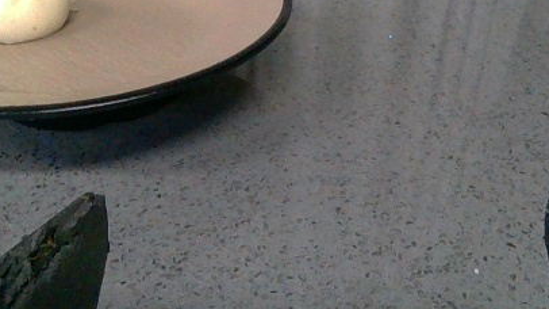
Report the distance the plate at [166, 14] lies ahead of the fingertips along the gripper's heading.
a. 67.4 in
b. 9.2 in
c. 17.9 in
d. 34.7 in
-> b. 9.2 in
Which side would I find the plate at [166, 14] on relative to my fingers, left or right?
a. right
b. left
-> b. left
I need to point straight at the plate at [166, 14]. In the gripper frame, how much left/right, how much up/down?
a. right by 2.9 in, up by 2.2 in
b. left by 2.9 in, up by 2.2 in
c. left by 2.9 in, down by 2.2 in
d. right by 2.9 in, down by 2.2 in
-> c. left by 2.9 in, down by 2.2 in
